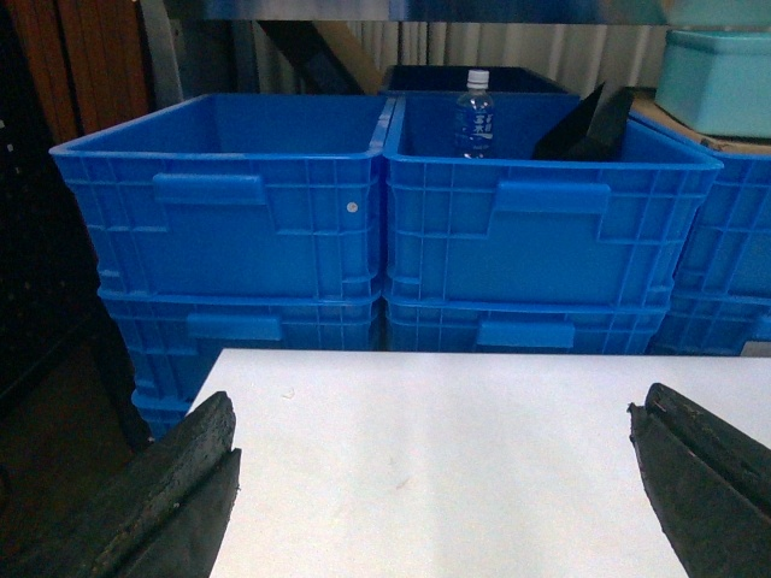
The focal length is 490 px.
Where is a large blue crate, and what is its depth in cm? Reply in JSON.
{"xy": [422, 325], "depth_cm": 53.9}
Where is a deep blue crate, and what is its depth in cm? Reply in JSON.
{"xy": [175, 336], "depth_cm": 55.2}
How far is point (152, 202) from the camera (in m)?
0.468
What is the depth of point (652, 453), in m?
0.098
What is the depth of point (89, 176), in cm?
45.6
